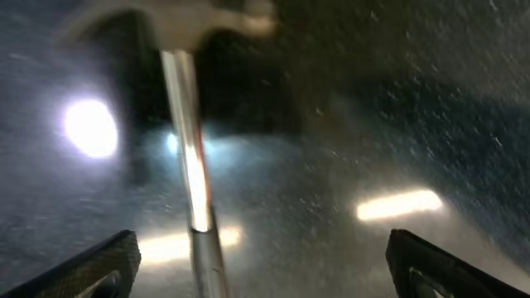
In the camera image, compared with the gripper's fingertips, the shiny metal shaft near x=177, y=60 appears higher.
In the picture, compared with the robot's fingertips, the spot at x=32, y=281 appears lower.
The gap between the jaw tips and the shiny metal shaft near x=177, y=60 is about 7cm.
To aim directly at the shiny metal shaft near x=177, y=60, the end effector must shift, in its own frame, up.
